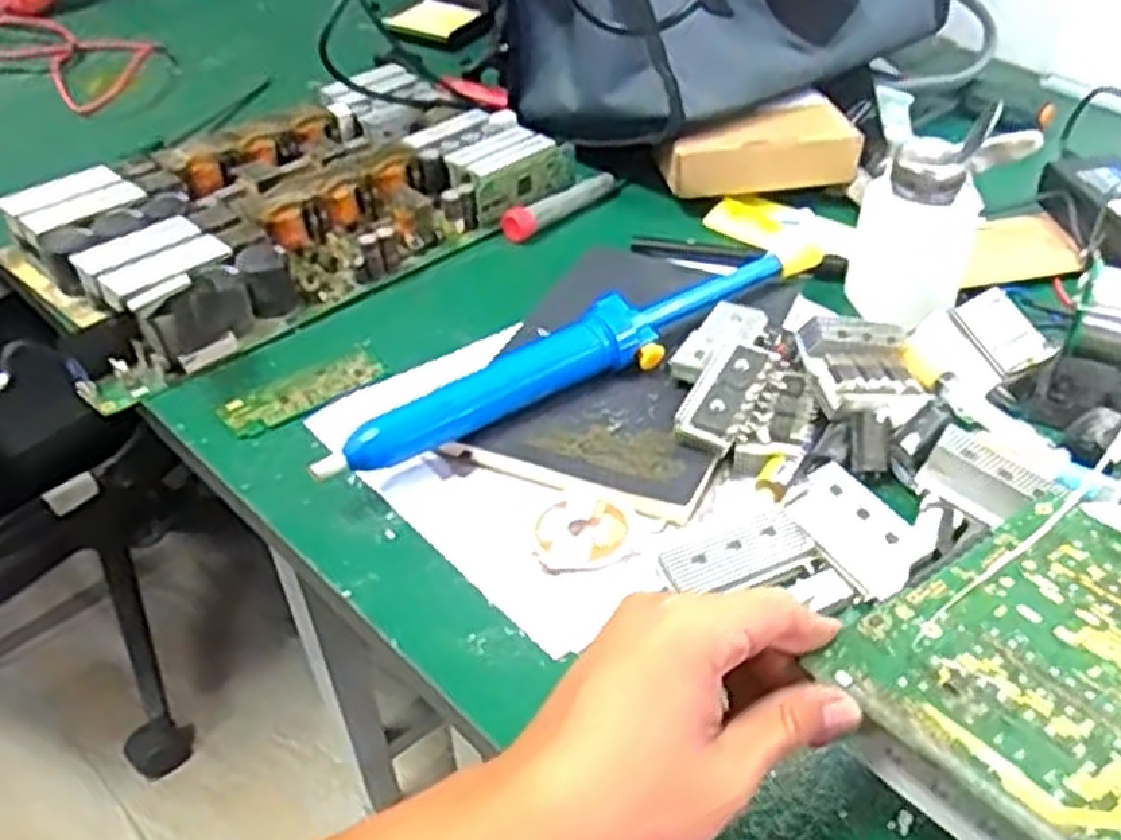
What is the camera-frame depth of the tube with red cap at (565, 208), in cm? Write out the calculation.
Edges: (502, 233), (611, 175)
Real size parallel to the image plane ≈ 8.4 cm
Size in the image = √((611 - 502)² + (233 - 175)²) = 123 px
Focal length ≈ 1020 px
Depth = focal length × real size / size in the image = 1020 × 8.4 / 123 = 69.7 cm
